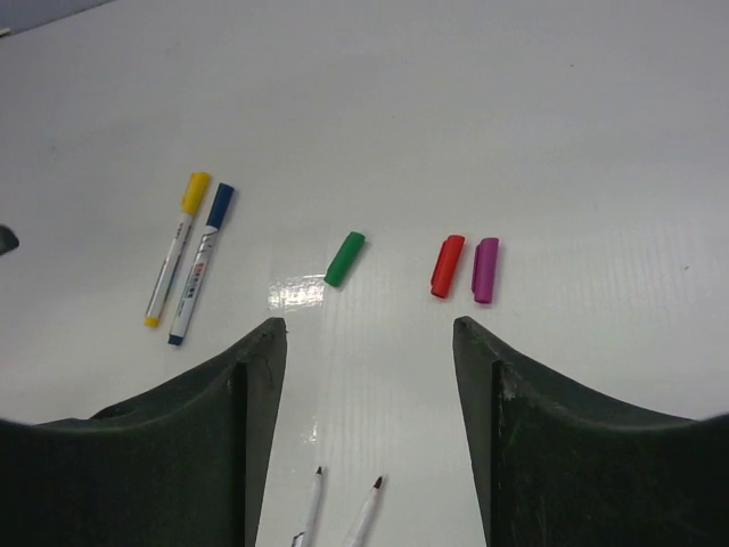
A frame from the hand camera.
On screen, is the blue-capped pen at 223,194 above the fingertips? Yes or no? Yes
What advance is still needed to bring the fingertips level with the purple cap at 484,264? 10.2 centimetres
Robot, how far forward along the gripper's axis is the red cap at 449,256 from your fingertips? 11.2 centimetres
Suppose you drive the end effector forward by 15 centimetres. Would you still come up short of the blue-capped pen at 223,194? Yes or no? Yes
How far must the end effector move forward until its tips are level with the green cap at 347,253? 13.2 centimetres
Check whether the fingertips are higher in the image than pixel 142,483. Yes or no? Yes
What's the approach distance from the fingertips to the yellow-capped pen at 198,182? 22.9 centimetres
